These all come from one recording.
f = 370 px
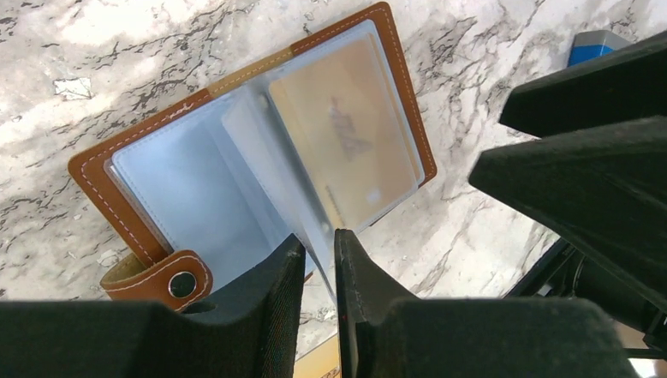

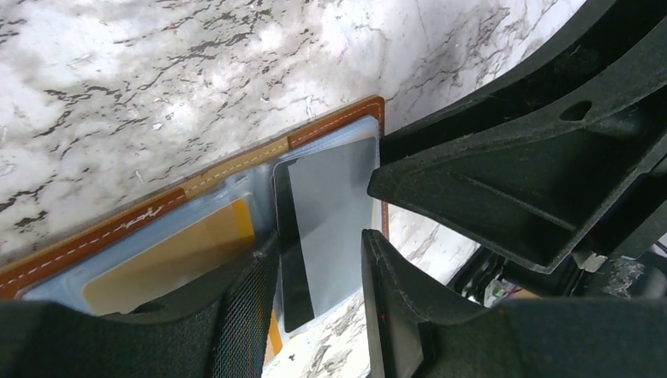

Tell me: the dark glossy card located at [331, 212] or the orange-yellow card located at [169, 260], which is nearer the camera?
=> The orange-yellow card, it seems.
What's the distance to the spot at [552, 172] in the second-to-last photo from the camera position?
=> Maybe 3.9 in.
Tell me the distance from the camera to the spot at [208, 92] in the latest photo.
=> 4.6 in, roughly.
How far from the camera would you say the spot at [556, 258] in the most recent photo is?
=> The camera is 5.6 in from the spot at [556, 258] in the most recent photo.
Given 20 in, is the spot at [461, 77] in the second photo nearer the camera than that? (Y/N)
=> Y
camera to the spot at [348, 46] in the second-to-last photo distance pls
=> Roughly 6.8 in from the viewpoint.
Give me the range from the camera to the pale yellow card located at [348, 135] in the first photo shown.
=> 7.2 in from the camera.
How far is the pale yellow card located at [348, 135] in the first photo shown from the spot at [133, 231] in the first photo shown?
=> Approximately 4.0 in.
